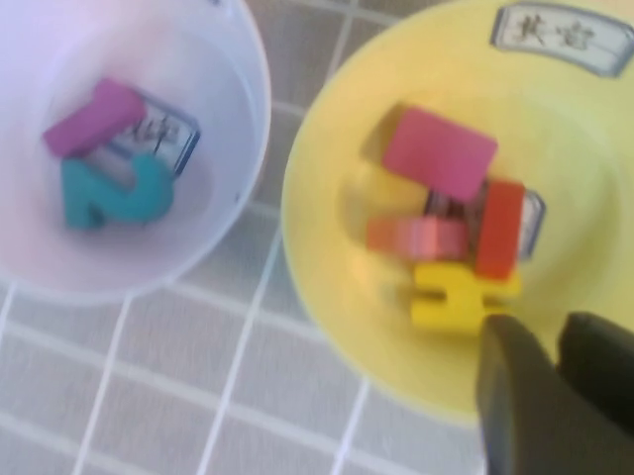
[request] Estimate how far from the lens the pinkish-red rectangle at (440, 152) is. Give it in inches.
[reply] Roughly 7.7 in from the viewpoint.
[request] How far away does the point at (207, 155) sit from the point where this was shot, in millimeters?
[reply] 224 mm from the camera.
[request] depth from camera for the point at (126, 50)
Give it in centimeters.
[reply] 22.8 cm.
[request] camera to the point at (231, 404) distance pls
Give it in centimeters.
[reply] Its depth is about 22.8 cm.
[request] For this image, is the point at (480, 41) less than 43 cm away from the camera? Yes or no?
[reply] yes
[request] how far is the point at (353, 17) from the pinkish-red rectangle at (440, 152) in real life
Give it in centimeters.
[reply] Approximately 6.0 cm.
